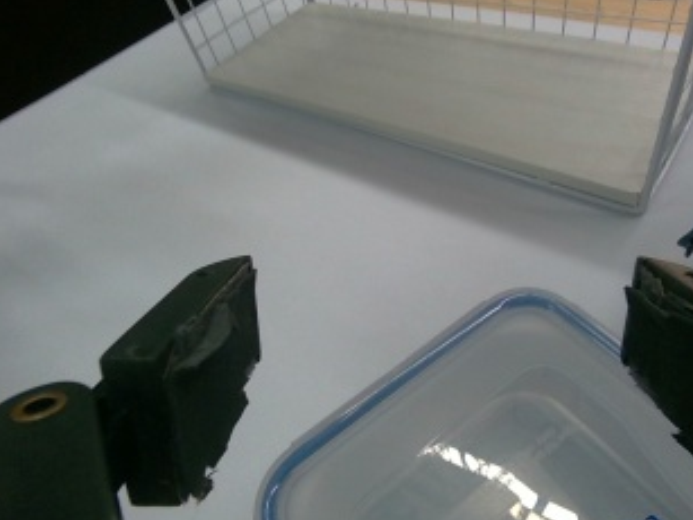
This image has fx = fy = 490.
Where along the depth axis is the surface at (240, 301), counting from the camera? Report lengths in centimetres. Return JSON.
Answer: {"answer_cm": 9.1}
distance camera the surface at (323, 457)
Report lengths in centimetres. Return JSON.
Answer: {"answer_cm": 22.5}
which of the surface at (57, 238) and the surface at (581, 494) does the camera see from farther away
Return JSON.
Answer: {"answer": "surface at (57, 238)"}
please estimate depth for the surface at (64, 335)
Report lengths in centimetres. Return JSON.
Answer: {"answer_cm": 31.5}
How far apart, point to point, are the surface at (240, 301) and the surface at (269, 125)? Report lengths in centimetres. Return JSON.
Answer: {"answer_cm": 34.5}
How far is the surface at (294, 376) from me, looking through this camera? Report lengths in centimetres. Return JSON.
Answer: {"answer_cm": 25.6}
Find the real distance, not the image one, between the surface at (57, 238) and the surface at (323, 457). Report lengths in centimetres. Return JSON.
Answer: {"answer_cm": 27.2}
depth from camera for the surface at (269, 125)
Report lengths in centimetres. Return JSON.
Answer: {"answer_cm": 41.2}
